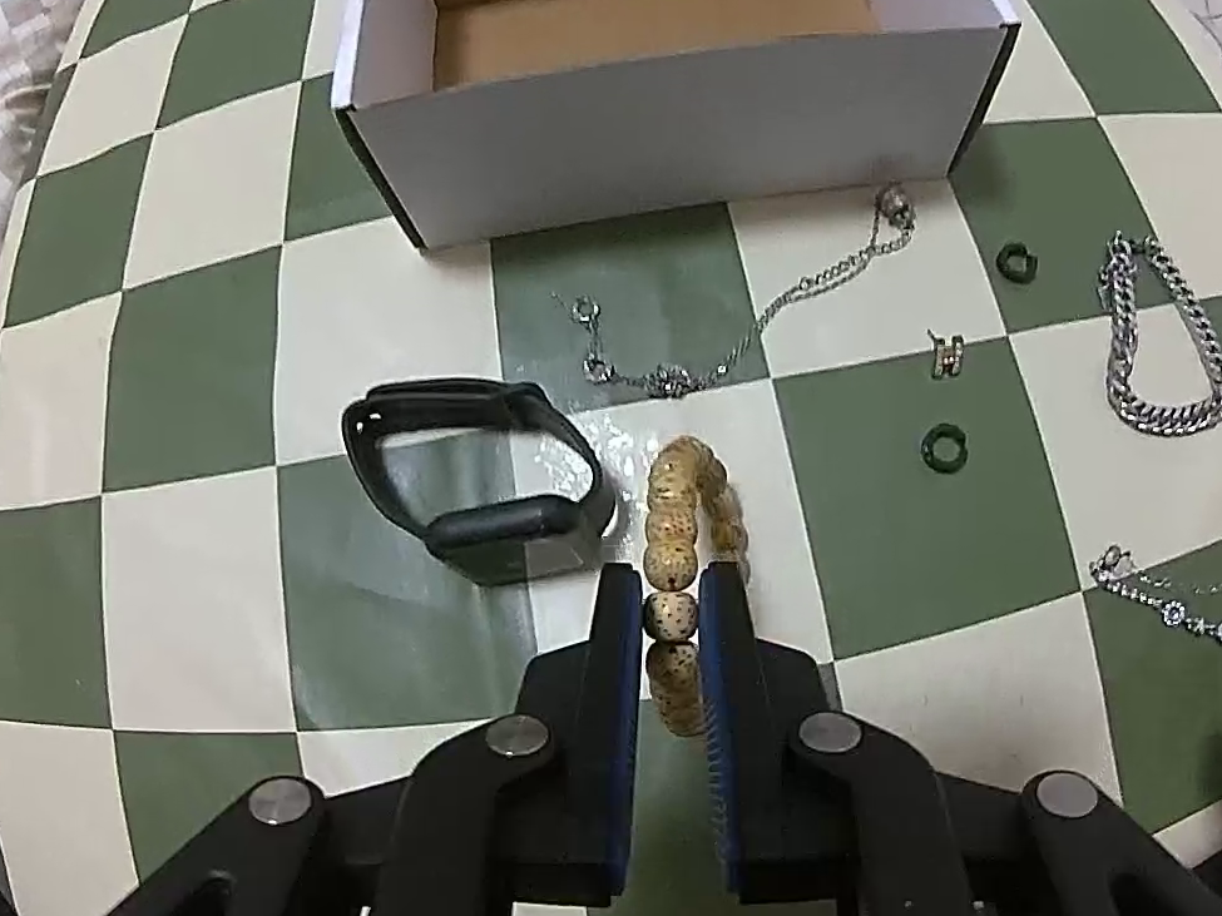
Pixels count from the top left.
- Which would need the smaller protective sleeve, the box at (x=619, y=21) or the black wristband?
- The black wristband
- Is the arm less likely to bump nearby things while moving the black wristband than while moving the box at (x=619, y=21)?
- Yes
